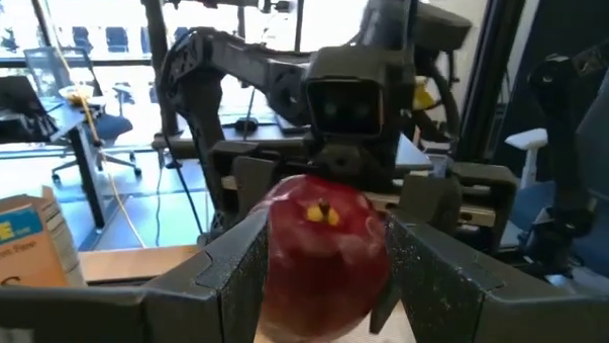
I want to know the distance between the gripper fingertips and the apple at x=323, y=252.
=> 30 millimetres
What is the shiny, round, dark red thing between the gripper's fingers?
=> It looks like an apple
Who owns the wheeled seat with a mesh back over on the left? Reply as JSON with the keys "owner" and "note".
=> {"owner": null, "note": "The photo can't show who owns it."}
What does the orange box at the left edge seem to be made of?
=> Cardboard
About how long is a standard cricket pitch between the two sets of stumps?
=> About 20 metres (22 yards)
